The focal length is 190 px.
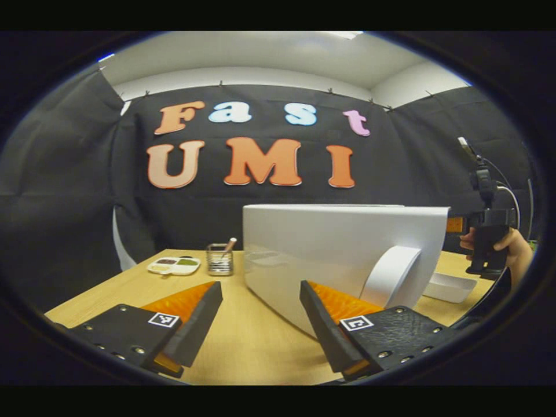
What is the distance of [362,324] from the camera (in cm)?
6.6

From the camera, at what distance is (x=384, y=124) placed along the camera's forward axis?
899mm

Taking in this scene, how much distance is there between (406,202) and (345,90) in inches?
41.66

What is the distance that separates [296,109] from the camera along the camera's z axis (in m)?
0.966

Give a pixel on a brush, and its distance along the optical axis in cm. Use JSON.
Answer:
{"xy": [230, 245], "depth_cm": 54.2}

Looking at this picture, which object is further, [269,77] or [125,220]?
[269,77]

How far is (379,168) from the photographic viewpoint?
2.845ft

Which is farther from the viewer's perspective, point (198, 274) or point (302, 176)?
point (302, 176)

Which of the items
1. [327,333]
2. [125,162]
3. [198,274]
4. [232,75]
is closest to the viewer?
[327,333]

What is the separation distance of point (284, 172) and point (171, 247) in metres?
0.779

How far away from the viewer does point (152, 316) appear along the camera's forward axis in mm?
62

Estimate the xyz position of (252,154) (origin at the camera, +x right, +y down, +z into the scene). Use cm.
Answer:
(-12.8, -31.3, 90.6)

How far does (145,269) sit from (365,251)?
67.9 cm

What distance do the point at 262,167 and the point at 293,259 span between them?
2.433 feet

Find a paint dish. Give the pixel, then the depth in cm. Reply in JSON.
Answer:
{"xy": [174, 265], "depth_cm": 54.3}

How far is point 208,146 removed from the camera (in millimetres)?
873

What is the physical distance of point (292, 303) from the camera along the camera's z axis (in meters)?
0.268

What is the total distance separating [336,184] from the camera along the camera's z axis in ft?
2.978

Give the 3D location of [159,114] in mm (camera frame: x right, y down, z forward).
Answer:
(-694, -657, 814)
